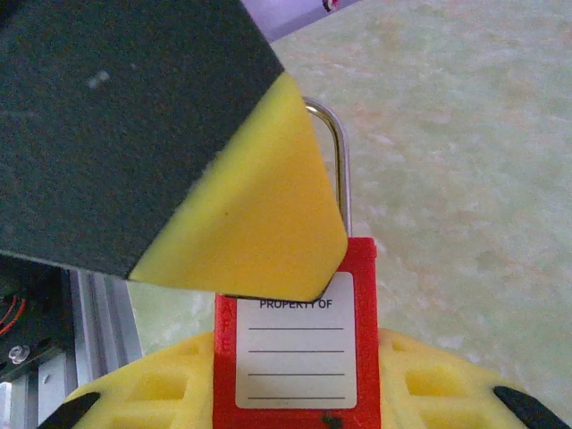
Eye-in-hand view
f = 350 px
If I'm looking through this camera, how far away is point (x=455, y=320)?
[a] 21.8 centimetres [b] 34.3 centimetres
a

How much is the distance from point (x=346, y=118) to point (x=470, y=378)?
[a] 66.2 centimetres [b] 8.7 centimetres [c] 33.7 centimetres [d] 17.2 centimetres
c

Between point (x=346, y=118) and the padlock seen at (x=294, y=366), which is further from where the shot was taken?
[a] the padlock seen at (x=294, y=366) [b] point (x=346, y=118)
b

how about point (x=438, y=392), is it farther than 10 centimetres from the camera
[a] Yes [b] No
b

Distance of point (x=231, y=125) from the lens?
[a] 4.7 centimetres [b] 8.4 centimetres
a

